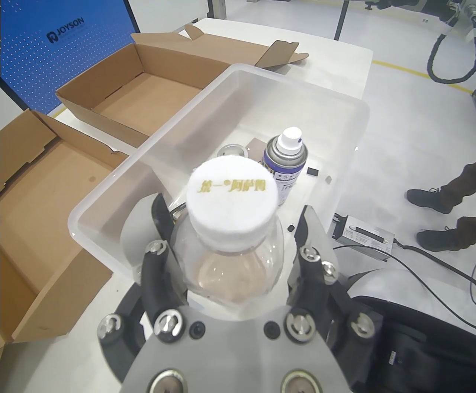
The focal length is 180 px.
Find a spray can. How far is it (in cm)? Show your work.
Pixel: (285, 156)
Endpoints: (263, 153), (299, 172)
Size in the image = √((299 - 263)² + (172 - 153)²) = 41 px
Actual size ≈ 4.1 cm
Distance from the camera = focal length × actual size / size in the image = 180 × 4.1 / 41 = 18.0 cm
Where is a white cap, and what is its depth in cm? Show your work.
Pixel: (290, 141)
Endpoints: (289, 127), (289, 155)
Size in the image = 155 - 127 = 28 px
Actual size ≈ 2.5 cm
Distance from the camera = focal length × actual size / size in the image = 180 × 2.5 / 28 = 16.1 cm
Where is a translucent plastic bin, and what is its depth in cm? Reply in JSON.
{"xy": [248, 102], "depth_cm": 28.8}
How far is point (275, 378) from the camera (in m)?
0.047
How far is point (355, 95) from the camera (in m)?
0.372
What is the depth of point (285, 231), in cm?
23.7
